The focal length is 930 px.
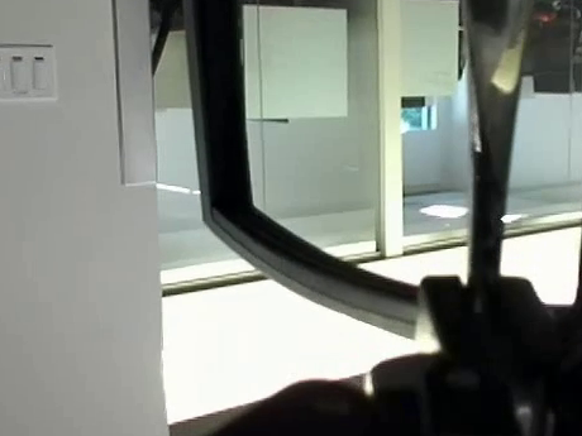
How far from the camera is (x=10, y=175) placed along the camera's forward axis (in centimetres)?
179.3

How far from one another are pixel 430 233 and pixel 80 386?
10.383 feet

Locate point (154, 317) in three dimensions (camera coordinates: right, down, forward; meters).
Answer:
(-0.293, 0.217, 2.009)

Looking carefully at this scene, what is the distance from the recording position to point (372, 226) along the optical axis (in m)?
4.705

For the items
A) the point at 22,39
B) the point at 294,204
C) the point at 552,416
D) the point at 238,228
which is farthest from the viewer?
the point at 294,204

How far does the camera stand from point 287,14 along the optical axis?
14.437ft

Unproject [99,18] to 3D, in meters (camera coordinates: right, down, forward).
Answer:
(-0.377, -0.394, 1.844)

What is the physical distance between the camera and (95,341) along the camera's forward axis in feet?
6.352

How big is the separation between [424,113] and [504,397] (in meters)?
4.800

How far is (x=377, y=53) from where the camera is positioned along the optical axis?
4647 millimetres

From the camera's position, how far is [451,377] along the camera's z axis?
0.414 feet

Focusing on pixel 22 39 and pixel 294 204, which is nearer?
pixel 22 39

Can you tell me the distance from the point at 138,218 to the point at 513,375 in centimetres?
185.2

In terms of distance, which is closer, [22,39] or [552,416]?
[552,416]

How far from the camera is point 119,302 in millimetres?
1956

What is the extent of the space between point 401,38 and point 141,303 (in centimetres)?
304.4

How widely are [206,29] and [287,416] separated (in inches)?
9.25

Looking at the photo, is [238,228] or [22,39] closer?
[238,228]

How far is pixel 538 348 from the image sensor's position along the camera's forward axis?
13.9 centimetres

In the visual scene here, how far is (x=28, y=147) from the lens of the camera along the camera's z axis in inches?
71.06

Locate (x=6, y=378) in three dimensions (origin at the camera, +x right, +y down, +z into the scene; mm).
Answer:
(-560, 318, 1840)

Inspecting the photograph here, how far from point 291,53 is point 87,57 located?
8.689 ft

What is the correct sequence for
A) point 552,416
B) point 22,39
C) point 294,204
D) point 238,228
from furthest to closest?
point 294,204 > point 22,39 > point 238,228 > point 552,416
